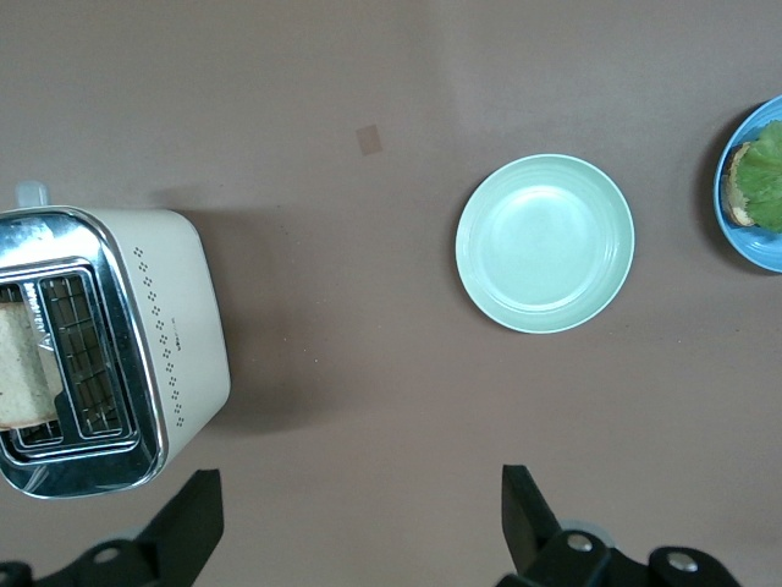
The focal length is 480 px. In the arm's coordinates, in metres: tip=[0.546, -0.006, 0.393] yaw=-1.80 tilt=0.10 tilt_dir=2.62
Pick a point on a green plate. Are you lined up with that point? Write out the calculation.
Green plate: pixel (544, 235)
Going straight down, the gripper lands at: (395, 290)
Offset right in the picture ≈ 0.173 m
Offset up in the picture ≈ 0.061 m
Picture right, in the arm's axes = (cos(yaw), sin(yaw)) = (cos(-1.80), sin(-1.80)) = (-0.227, -0.974)
Picture up, in the arm's axes = (-sin(yaw), cos(yaw)) = (0.974, -0.227)
Move = offset right × picture right + offset up × picture up = 0.173 × (-0.227, -0.974) + 0.061 × (0.974, -0.227) = (0.020, -0.182) m
New position = tip + move = (0.546, -0.006) + (0.020, -0.182) = (0.566, -0.188) m
Distance to move = √(0.020² + (-0.182)²) = 0.183 m
Lined up (within 0.02 m)? 0.183 ≥ 0.02, so no
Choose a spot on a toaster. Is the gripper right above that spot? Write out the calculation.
Toaster: pixel (115, 363)
Going straight down, the gripper lands at: (395, 290)
Offset right in the picture ≈ -0.229 m
Offset up in the picture ≈ -0.027 m
Picture right, in the arm's axes = (cos(yaw), sin(yaw)) = (cos(-1.80), sin(-1.80)) = (-0.227, -0.974)
Picture up, in the arm's axes = (-sin(yaw), cos(yaw)) = (0.974, -0.227)
Move = offset right × picture right + offset up × picture up = -0.229 × (-0.227, -0.974) + (-0.027) × (0.974, -0.227) = (0.026, 0.229) m
New position = tip + move = (0.546, -0.006) + (0.026, 0.229) = (0.572, 0.223) m
Distance to move = √(0.026² + 0.229²) = 0.230 m
Lined up (within 0.02 m)? 0.230 ≥ 0.02, so no
